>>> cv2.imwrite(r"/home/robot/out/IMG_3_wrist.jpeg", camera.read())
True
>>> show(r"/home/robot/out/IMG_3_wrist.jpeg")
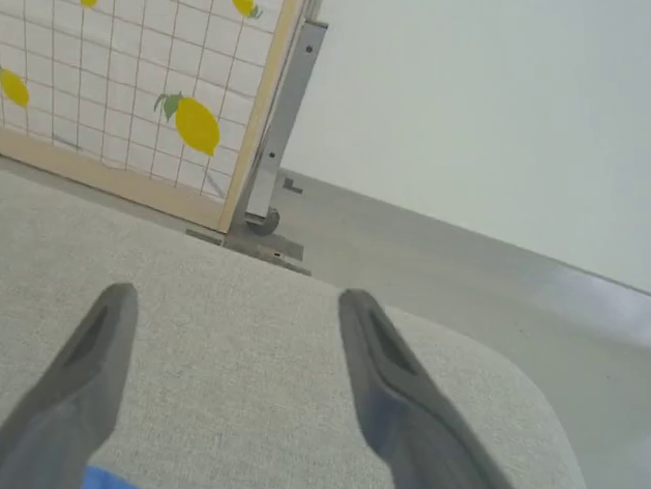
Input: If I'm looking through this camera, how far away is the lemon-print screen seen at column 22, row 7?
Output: Approx. 0.737 m
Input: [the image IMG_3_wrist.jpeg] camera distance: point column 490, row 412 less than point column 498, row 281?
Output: Yes
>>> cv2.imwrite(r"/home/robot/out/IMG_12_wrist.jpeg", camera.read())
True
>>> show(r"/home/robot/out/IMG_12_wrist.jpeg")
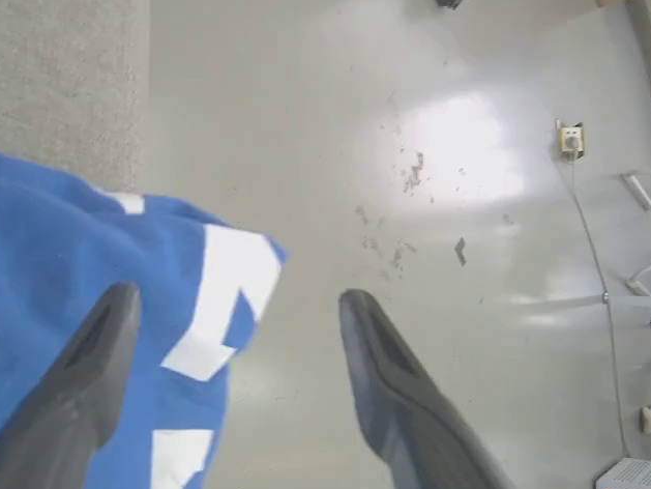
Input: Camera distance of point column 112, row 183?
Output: Approx. 0.194 m
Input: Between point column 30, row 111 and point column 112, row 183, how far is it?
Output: Approx. 0.042 m
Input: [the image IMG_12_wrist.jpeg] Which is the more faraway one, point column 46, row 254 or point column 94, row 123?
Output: Point column 94, row 123
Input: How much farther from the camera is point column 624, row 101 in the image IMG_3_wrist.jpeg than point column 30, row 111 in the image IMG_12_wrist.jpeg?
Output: 0.809 m
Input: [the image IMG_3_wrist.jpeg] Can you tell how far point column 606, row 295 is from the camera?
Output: Approx. 1.349 m
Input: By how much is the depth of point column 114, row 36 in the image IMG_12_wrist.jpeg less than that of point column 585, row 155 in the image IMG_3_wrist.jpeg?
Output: 0.835 m
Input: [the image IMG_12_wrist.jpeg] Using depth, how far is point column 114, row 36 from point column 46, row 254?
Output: Approx. 0.100 m
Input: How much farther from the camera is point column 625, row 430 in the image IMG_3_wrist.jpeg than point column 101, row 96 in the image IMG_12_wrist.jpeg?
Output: 0.835 m
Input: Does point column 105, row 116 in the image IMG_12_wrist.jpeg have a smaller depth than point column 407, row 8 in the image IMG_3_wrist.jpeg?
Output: Yes
